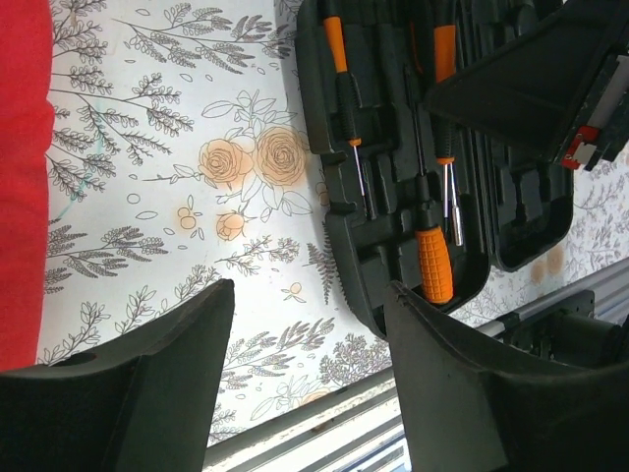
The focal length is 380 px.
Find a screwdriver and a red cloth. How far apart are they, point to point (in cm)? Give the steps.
Screwdriver: at (435, 267), depth: about 29.9 cm
Red cloth: at (27, 117), depth: about 16.7 cm
Gap across the image: about 23.4 cm
Depth gap = 29.9 - 16.7 = 13.2 cm
Straight-line distance = sqrt(gap across the image^2 + depth gap^2) = sqrt(23.4^2 + 13.2^2) = 26.9 cm
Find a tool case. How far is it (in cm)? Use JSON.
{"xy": [514, 196], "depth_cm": 35.6}
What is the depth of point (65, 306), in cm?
19.5
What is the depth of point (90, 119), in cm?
19.2
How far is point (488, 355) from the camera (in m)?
0.078
